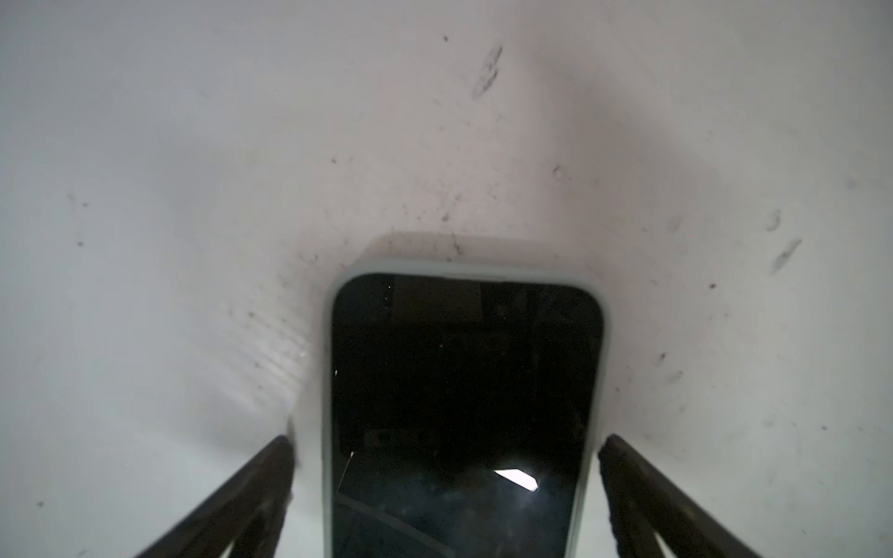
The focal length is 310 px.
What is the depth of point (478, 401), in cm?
8.8
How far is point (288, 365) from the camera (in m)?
0.092
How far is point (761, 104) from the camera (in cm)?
8.2
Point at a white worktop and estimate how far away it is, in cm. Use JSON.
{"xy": [193, 144], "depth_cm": 8.0}
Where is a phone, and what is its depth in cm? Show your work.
Location: (464, 386)
Edges: (330, 414), (589, 425)
Span in pixels = √((589 − 330)² + (425 − 414)²) = 259 px
True span ≈ 7.4 cm
Distance from the camera = focal length × true span ÷ span in pixels = 310 × 7.4 ÷ 259 = 8.9 cm
